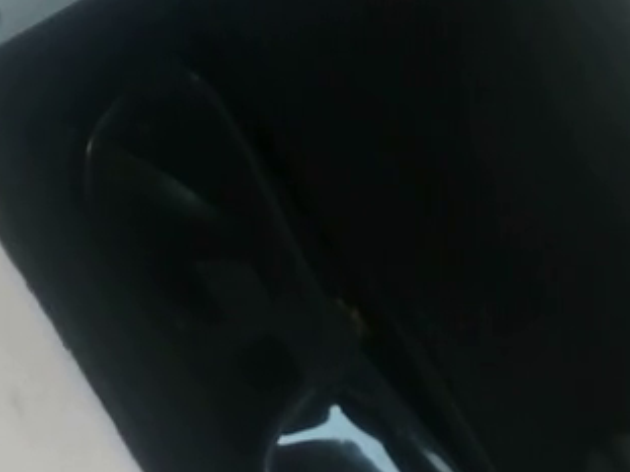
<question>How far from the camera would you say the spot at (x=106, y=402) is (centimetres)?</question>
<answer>25.8</answer>
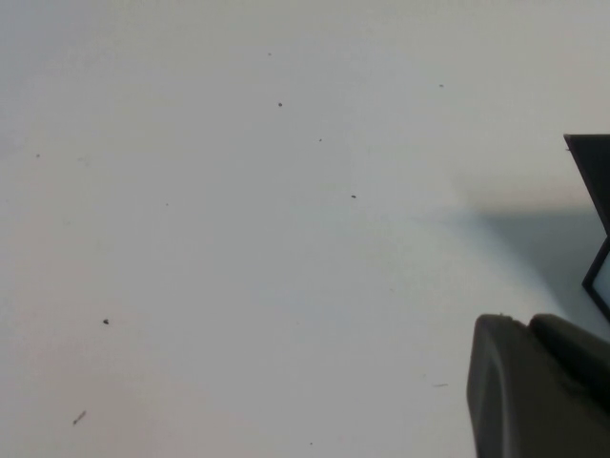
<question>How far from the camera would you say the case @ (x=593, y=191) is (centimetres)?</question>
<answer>29.3</answer>
